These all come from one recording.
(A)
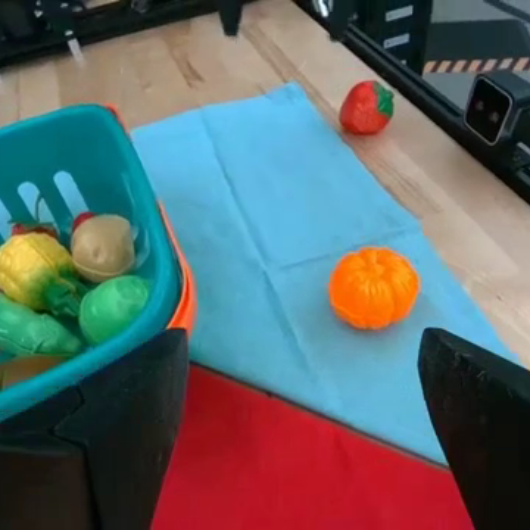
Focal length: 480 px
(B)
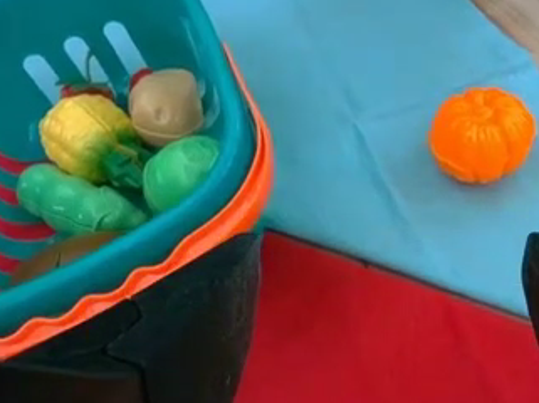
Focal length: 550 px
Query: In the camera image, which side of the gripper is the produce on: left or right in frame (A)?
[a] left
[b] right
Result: a
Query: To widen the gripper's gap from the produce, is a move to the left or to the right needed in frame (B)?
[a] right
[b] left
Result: a
